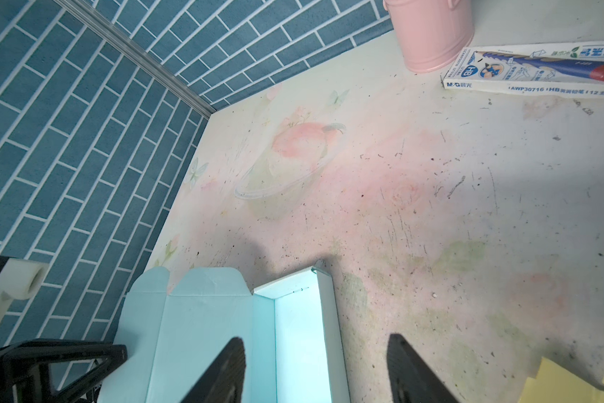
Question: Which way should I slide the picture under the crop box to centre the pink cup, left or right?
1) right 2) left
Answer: 2

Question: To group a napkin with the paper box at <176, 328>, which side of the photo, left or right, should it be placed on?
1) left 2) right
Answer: 1

